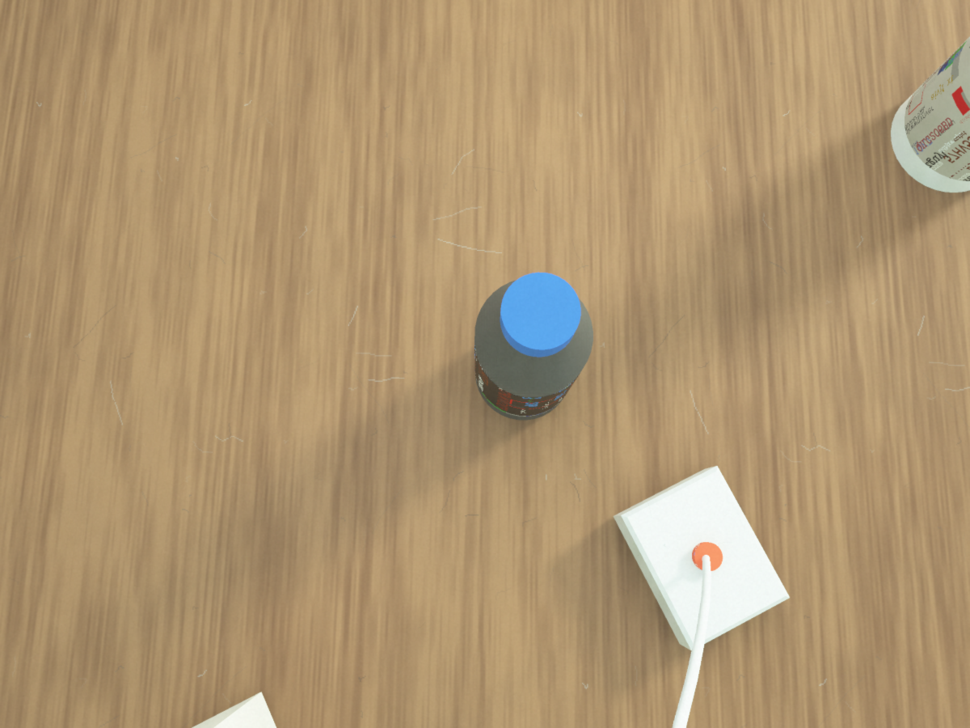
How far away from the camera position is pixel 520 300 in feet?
1.000

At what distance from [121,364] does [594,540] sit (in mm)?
261

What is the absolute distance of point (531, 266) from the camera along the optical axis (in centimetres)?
43.7

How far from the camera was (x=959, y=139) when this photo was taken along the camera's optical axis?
0.406 metres

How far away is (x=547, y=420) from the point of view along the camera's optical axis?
1.379ft

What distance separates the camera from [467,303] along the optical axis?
0.432 meters

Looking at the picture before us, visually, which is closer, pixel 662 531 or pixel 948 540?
pixel 662 531

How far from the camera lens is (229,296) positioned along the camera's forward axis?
1.418ft

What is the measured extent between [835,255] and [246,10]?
358 mm

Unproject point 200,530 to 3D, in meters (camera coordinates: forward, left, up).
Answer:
(0.408, 0.143, -0.083)

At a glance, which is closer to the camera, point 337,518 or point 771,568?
point 771,568

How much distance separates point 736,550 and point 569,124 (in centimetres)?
24.3

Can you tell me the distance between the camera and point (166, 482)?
0.412m

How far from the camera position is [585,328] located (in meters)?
0.333

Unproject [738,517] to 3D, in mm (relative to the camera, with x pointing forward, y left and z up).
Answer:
(385, -120, -73)

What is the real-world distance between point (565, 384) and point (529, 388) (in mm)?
16

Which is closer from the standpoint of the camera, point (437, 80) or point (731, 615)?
point (731, 615)
